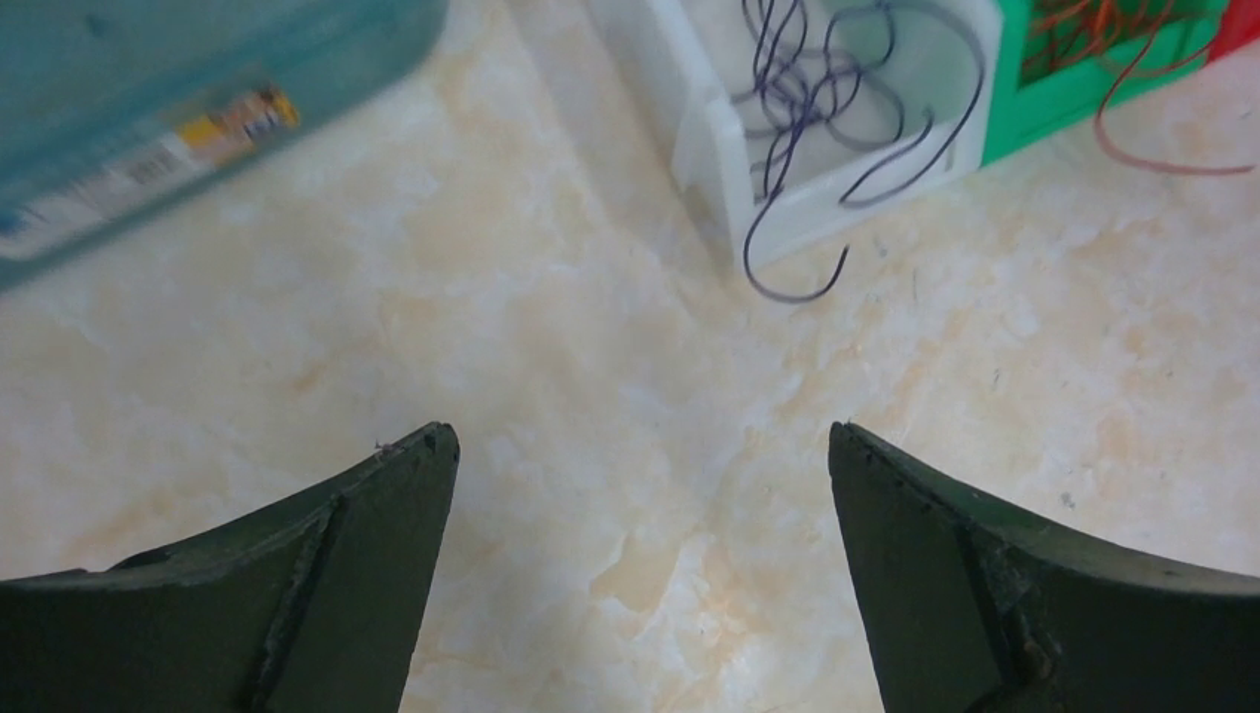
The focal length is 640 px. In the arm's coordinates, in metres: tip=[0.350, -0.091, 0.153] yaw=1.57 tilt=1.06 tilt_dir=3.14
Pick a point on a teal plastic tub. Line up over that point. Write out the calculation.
Teal plastic tub: at (159, 89)
Where the gripper would land: (639, 459)
Gap right in the picture: about -0.166 m
Gap up in the picture: about 0.123 m
Picture right, in the arm's axes = (cos(yaw), sin(yaw)) = (cos(1.57), sin(1.57)) = (0.001, 1.000)
Picture up, in the arm's axes = (-sin(yaw), cos(yaw)) = (-1.000, 0.001)
Move = gap right * picture right + gap up * picture up = -0.166 * (0.001, 1.000) + 0.123 * (-1.000, 0.001) = (-0.123, -0.166) m
Target = tip + move = (0.350, -0.091) + (-0.123, -0.166) = (0.227, -0.257) m
Length of the move = sqrt((-0.123)^2 + (-0.166)^2) = 0.207 m
Lined up before the move (within 0.02 m)? 0.207 >= 0.02, so no
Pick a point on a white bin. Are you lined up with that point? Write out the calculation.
White bin: at (679, 40)
Where the gripper would land: (639, 459)
Gap right in the picture: about 0.014 m
Gap up in the picture: about 0.146 m
Picture right, in the arm's axes = (cos(yaw), sin(yaw)) = (cos(1.57), sin(1.57)) = (0.001, 1.000)
Picture up, in the arm's axes = (-sin(yaw), cos(yaw)) = (-1.000, 0.001)
Move = gap right * picture right + gap up * picture up = 0.014 * (0.001, 1.000) + 0.146 * (-1.000, 0.001) = (-0.146, 0.014) m
Target = tip + move = (0.350, -0.091) + (-0.146, 0.014) = (0.204, -0.077) m
Length of the move = sqrt((-0.146)^2 + 0.014^2) = 0.147 m
Lined up (within 0.02 m)? 0.147 >= 0.02, so no
